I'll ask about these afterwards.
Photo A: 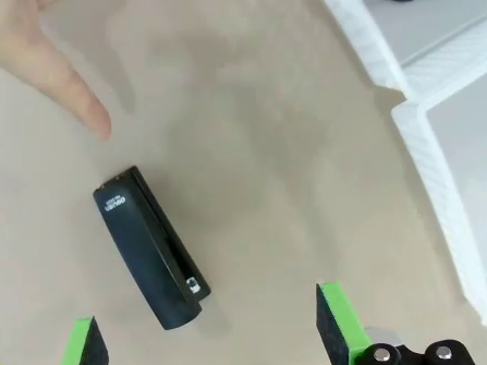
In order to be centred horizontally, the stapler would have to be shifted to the right.
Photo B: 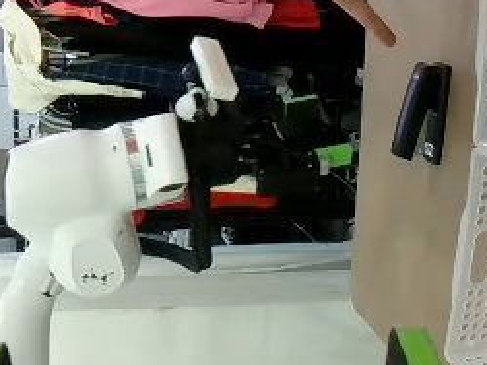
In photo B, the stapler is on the right.
